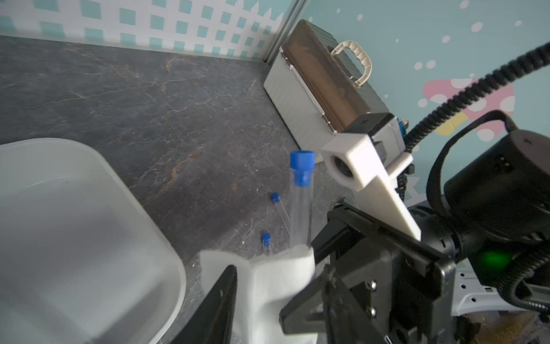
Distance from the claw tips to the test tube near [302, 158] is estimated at 61 millimetres.
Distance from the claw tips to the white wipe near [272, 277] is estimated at 32 millimetres.
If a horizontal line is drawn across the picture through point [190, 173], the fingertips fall below it.
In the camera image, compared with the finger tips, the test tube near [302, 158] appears higher.
